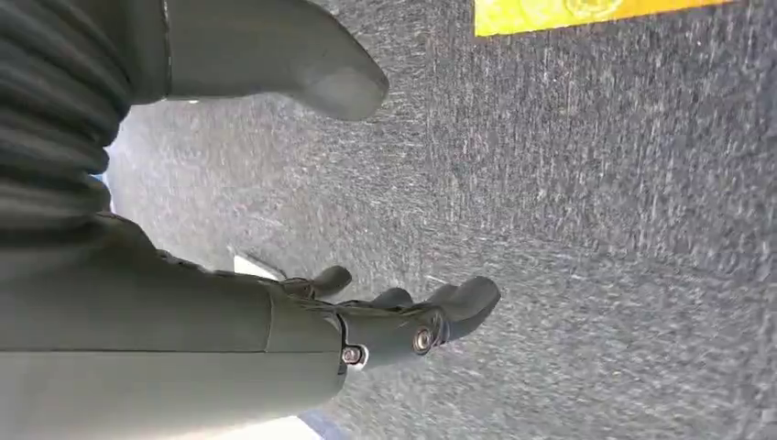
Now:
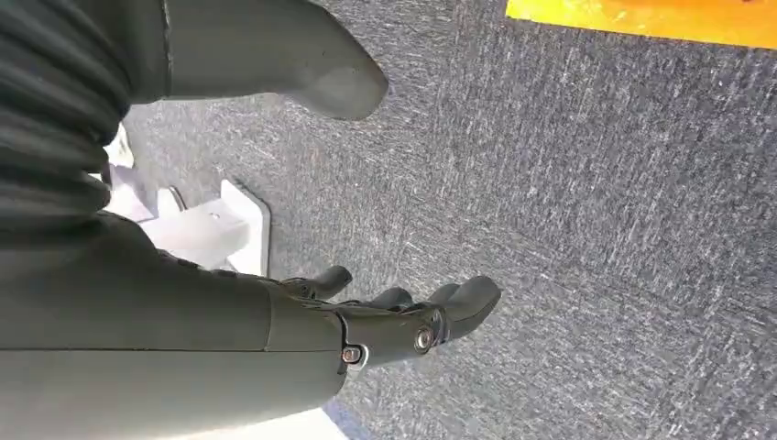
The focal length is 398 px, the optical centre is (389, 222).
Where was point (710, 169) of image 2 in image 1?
[715, 126]
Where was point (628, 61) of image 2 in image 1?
[603, 46]
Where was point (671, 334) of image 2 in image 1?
[728, 306]
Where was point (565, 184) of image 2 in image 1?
[573, 178]
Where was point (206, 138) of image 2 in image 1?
[214, 221]
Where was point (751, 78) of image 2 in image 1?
[728, 30]
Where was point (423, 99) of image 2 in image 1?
[415, 131]
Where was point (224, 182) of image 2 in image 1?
[237, 259]
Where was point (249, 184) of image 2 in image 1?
[261, 255]
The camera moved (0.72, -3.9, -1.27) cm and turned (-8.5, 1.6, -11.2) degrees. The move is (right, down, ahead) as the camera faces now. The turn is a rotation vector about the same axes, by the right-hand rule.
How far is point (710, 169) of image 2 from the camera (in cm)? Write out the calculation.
In image 1: (715, 126)
Lens distortion: small
Without the rotation = (715, 126) rotated by (8.5, -1.6, 11.2) degrees = (726, 131)
Shift in y = 131 - 169 = -38 px
Pixels from centre = 131 - 222 = -91 px
Depth = (focal length * move down - pixels from centre * move ahead) / shift = (398 * (-3.9) - (-91) * (-1.27)) / (-38) = (-1552.2 - 115.57) / (-38) = -1667.77 / (-38) = 43.9 cm
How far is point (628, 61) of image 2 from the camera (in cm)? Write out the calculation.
In image 1: (603, 46)
Lens distortion: small
Without the rotation = (603, 46) rotated by (8.5, -1.6, 11.2) degrees = (641, 22)
Shift in y = 22 - 61 = -39 px
Pixels from centre = 22 - 222 = -200 px
Depth = (focal length * move down - pixels from centre * move ahead) / shift = (398 * (-3.9) - (-200) * (-1.27)) / (-39) = (-1552.2 - 254) / (-39) = -1806.2 / (-39) = 46.3 cm
